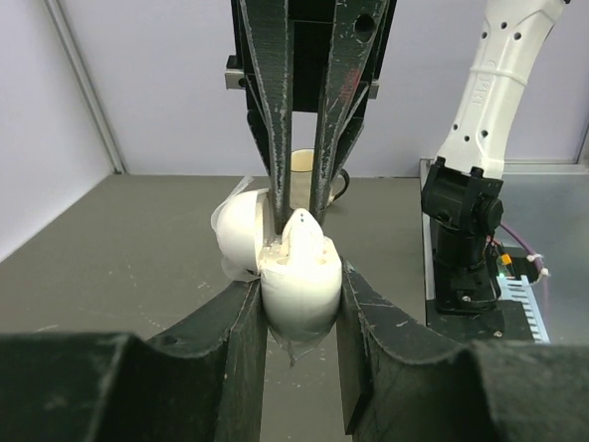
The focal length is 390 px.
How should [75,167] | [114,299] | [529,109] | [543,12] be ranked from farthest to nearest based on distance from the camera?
[75,167] → [529,109] → [114,299] → [543,12]

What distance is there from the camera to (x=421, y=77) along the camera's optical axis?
0.716m

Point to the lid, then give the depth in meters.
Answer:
(237,232), 0.109 meters

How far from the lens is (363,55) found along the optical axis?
0.471 feet

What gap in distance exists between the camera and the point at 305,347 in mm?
117

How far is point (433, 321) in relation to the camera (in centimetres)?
46.4

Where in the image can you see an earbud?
(302, 239)

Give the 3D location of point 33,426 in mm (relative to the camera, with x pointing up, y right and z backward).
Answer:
(-16, -20, -30)

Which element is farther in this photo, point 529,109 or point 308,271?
point 529,109

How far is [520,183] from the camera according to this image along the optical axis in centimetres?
69.5

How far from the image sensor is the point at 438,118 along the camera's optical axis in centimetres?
75.3

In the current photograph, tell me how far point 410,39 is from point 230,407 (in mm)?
744

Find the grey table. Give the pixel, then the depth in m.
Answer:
[125,257], 0.648 m

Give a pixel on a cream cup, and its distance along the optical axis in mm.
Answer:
(304, 162), 678 mm

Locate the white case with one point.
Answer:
[296,317]

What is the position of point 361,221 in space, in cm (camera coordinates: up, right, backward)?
(-0.1, 11.3, -65.4)

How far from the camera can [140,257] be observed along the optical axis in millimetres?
643

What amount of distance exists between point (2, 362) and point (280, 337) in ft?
0.291

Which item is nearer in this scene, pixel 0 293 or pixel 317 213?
pixel 317 213

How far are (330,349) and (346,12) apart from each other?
38.7cm

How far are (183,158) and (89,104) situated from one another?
24.0 centimetres

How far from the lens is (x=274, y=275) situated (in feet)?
0.355
